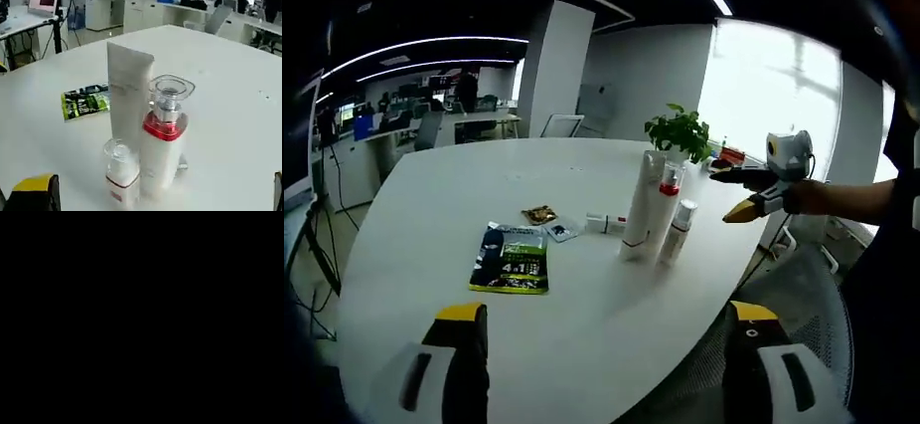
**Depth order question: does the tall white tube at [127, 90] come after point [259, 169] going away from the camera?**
no

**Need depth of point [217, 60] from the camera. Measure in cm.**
about 68.5 cm

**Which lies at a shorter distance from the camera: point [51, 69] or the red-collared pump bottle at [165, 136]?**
the red-collared pump bottle at [165, 136]

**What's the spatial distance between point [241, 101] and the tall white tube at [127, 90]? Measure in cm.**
about 37.6 cm

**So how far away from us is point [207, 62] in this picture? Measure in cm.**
about 65.8 cm

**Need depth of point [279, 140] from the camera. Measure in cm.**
about 33.2 cm

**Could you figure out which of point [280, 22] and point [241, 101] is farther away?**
point [280, 22]

